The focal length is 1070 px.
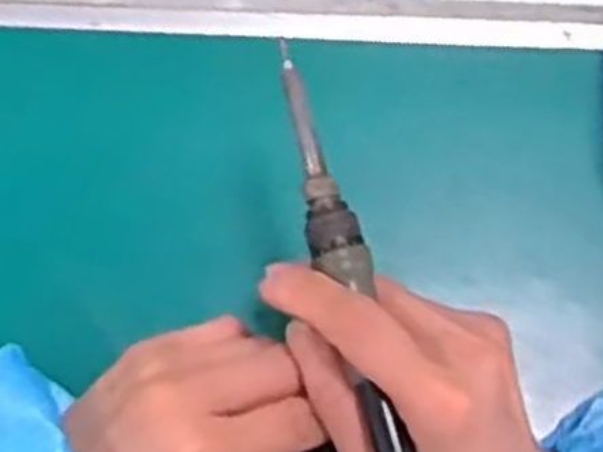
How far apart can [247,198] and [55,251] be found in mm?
92

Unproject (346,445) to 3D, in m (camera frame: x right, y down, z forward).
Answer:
(0.016, 0.075, 0.373)

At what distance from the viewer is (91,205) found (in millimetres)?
489

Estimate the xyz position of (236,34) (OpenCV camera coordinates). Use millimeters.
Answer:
(-30, -89, 494)

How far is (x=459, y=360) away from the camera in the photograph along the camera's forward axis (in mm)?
358

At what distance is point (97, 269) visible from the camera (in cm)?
48.1

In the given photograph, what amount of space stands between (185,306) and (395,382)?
0.467 ft

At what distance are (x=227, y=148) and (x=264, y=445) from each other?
15.4cm

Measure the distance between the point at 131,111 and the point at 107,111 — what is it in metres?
0.01

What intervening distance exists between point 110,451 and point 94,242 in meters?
0.14

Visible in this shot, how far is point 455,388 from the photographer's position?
1.128ft

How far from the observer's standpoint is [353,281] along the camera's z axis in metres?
0.37

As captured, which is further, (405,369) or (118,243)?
(118,243)

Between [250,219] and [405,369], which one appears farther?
[250,219]

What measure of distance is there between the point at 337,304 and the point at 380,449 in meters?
0.05

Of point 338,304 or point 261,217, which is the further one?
point 261,217

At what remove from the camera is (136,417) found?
1.213 ft

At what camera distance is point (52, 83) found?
0.50m

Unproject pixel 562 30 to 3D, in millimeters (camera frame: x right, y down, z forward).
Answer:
(125, -93, 505)

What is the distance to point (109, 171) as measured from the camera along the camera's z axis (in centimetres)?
49.2

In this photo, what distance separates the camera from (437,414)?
0.35 meters
